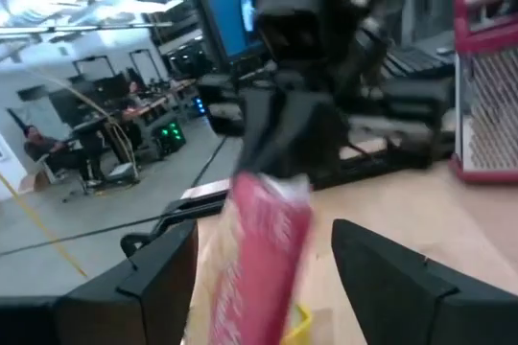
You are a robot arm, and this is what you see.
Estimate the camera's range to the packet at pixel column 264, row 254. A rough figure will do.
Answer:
Around 5 inches.
